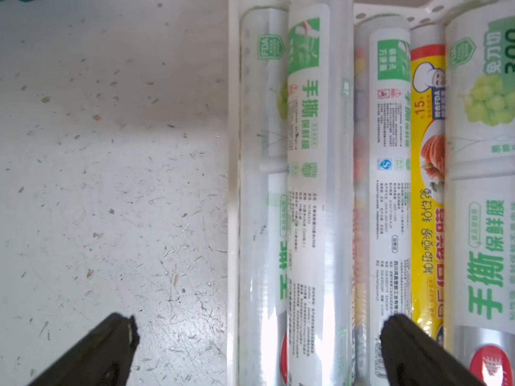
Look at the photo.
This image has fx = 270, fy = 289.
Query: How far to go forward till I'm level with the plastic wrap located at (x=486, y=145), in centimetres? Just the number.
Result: 11.9
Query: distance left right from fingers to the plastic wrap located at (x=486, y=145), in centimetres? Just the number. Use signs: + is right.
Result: 16.5
